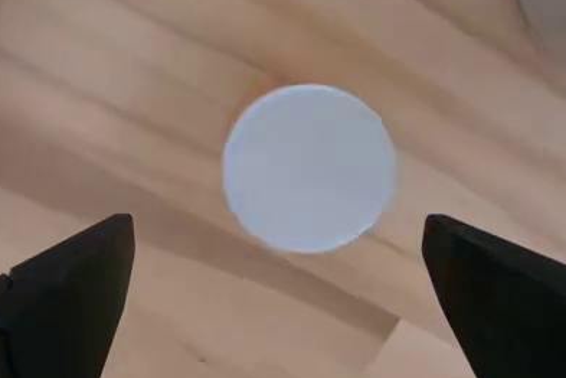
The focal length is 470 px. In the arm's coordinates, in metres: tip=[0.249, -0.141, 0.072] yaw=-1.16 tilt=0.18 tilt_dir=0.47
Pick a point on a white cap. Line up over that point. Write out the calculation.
White cap: pixel (308, 163)
Spot straight below the gripper: (279, 206)
Gap right in the image ≈ 0.007 m
Gap up in the image ≈ 0.012 m
Image right, in the arm's axes = (cos(yaw), sin(yaw)) = (cos(-1.16), sin(-1.16)) = (0.399, -0.917)
Image up, in the arm's axes = (-sin(yaw), cos(yaw)) = (0.917, 0.399)
Move = gap right × image right + gap up × image up = 0.007 × (0.399, -0.917) + 0.012 × (0.917, 0.399) = (0.014, -0.002) m
New position = tip + move = (0.249, -0.141) + (0.014, -0.002) = (0.263, -0.143) m
Length of the move = √(0.014² + (-0.002)²) = 0.014 m
Lined up already (within 0.02 m)? 0.014 < 0.02, so yes
